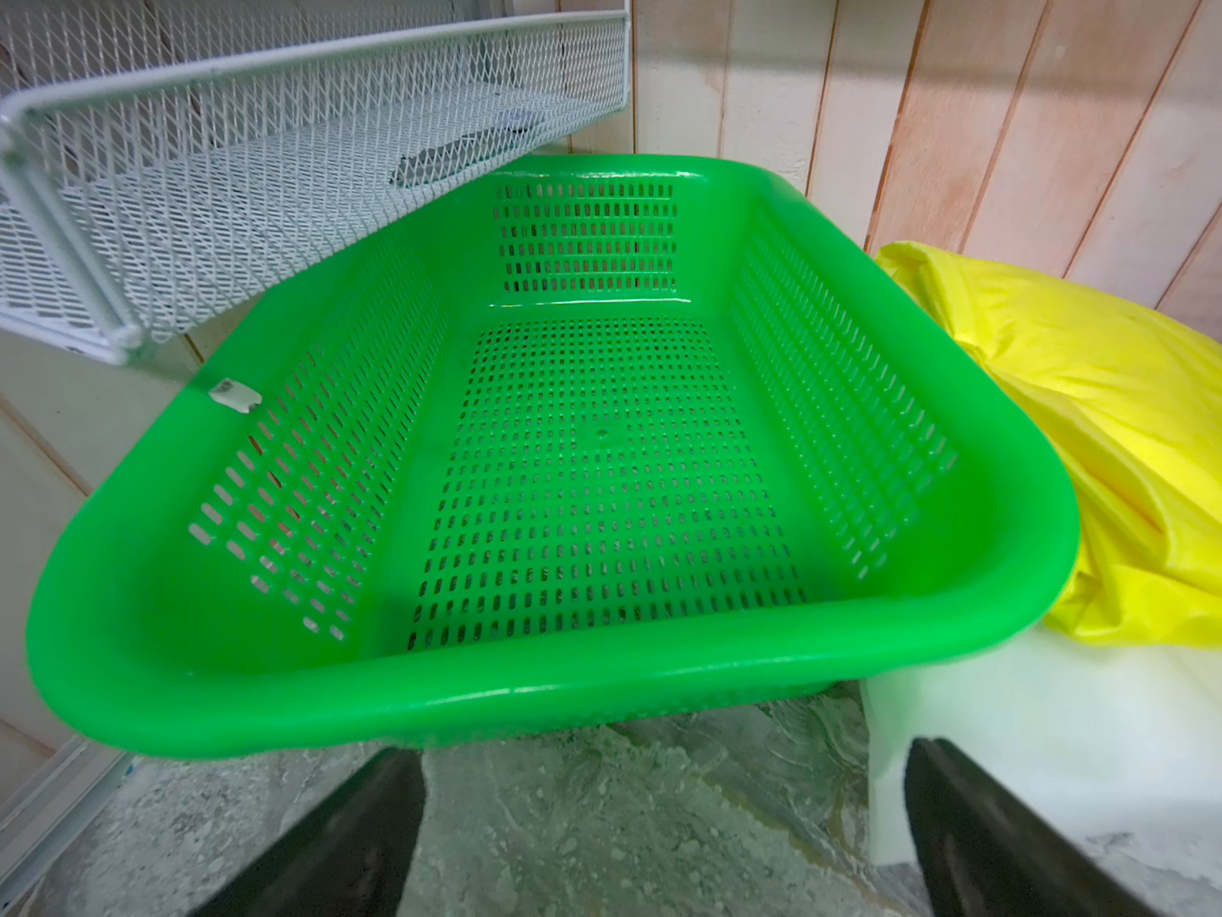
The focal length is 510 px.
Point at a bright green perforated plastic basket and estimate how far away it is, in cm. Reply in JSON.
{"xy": [618, 469], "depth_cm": 27.4}
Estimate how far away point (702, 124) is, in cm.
36.4
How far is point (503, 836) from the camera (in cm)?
16.3
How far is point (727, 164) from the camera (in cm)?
34.1
